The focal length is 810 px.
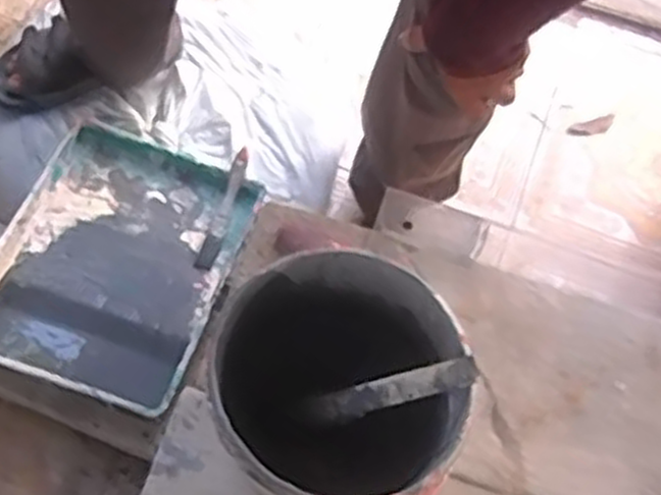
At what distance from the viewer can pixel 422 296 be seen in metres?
0.575

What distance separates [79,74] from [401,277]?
0.695 m

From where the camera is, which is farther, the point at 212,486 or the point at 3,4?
the point at 3,4

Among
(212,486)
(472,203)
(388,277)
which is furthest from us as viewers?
(472,203)

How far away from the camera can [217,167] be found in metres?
1.118

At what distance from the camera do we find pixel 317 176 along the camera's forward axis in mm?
1182

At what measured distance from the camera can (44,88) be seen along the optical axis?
109.9 centimetres

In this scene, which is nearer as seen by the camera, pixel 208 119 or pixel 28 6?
pixel 208 119

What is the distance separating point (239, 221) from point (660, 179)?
0.701m

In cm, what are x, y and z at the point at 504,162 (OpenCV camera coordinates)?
(27.2, -13.4, 127.7)

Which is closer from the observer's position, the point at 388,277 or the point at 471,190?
the point at 388,277

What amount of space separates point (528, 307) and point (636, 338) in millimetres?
101

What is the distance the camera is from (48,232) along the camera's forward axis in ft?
3.468

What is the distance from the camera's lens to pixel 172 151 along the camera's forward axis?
112.5 cm

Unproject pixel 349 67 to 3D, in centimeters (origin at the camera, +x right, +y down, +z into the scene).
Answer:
(3.2, -30.5, 137.0)

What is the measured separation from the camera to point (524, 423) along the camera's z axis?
0.729 meters

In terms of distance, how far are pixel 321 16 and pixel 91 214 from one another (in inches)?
22.63

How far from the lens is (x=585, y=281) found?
1241 millimetres

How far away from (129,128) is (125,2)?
0.327 m

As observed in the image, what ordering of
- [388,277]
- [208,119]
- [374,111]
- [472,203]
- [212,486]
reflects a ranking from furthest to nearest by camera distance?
1. [472,203]
2. [208,119]
3. [374,111]
4. [212,486]
5. [388,277]

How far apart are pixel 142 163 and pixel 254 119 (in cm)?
17.5

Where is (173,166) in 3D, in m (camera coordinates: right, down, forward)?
(-0.219, -0.113, 1.124)

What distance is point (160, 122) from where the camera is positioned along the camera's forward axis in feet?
3.729
